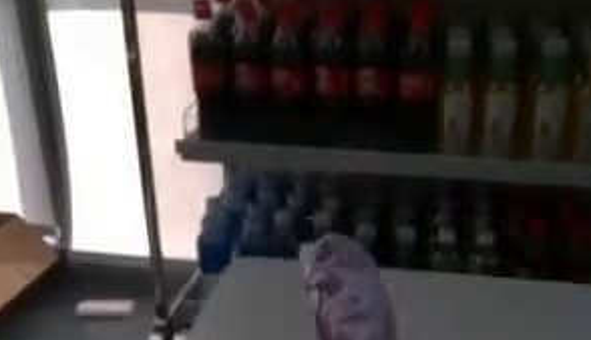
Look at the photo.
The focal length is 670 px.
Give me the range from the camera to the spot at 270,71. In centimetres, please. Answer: 113.4
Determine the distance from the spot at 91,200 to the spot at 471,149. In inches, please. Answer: 51.8
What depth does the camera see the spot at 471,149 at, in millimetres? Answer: 1110
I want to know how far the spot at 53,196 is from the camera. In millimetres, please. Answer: 2032
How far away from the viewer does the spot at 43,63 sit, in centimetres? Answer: 189.4
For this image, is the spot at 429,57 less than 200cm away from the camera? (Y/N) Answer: Y
